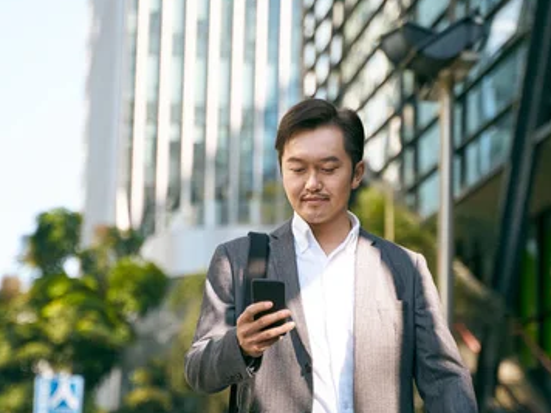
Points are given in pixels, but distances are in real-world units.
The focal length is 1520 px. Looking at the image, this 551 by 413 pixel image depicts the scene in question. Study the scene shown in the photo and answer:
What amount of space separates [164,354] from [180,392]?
2.61 meters

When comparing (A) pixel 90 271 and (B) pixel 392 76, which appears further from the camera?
(A) pixel 90 271

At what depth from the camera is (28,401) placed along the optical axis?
4176 cm

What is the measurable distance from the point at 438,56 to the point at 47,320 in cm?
3228

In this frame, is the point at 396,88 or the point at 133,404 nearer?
the point at 396,88

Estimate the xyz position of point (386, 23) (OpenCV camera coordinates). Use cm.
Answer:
(260, -429, 3594)

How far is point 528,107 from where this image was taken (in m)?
22.5

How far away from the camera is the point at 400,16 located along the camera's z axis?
113 feet

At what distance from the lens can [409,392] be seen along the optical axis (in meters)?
3.61

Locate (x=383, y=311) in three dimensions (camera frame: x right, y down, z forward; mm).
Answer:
(255, 250, 3620)

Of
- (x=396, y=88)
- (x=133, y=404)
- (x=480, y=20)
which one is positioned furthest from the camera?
(x=133, y=404)

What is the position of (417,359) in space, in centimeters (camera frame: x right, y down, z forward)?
(34, 37, 367)

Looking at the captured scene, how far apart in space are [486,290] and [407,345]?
20925 mm

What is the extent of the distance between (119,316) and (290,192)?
138 ft

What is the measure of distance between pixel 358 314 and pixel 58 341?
40375 mm

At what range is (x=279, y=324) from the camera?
3196 mm

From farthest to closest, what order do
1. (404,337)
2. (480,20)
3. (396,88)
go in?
(396,88), (480,20), (404,337)

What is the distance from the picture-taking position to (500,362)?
2425 centimetres

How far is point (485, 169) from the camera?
25880 mm

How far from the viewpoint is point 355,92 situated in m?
39.4

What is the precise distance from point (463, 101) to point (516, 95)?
431 centimetres

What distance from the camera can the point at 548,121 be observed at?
22.2 meters

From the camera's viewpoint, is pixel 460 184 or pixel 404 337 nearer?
pixel 404 337
